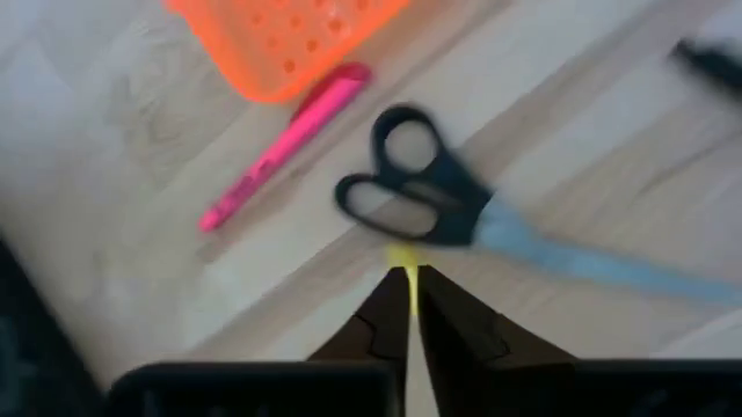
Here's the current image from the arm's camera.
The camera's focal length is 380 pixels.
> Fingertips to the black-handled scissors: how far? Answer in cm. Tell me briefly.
About 10.2 centimeters.
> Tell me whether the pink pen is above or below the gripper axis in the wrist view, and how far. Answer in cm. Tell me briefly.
Target offset 1.6 centimeters up.
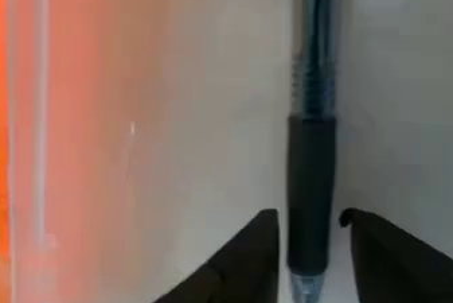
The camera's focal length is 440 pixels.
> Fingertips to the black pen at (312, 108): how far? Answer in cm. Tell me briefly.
About 3.1 centimeters.
